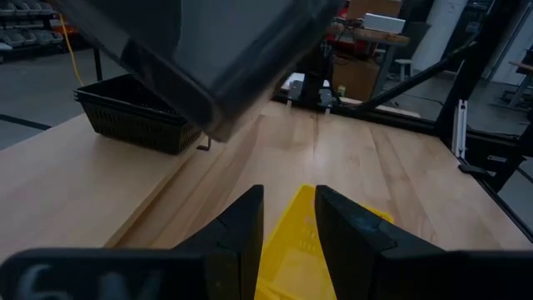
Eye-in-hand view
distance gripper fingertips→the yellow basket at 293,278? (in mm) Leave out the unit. 214
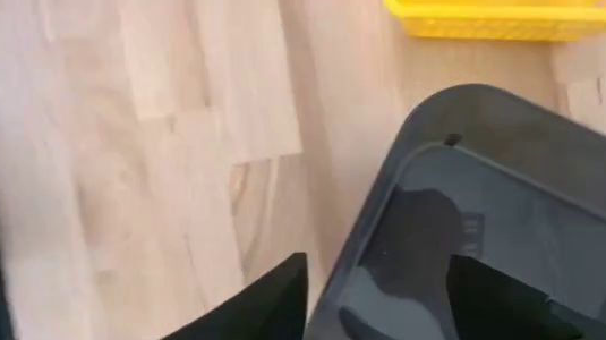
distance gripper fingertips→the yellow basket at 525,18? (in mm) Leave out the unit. 112
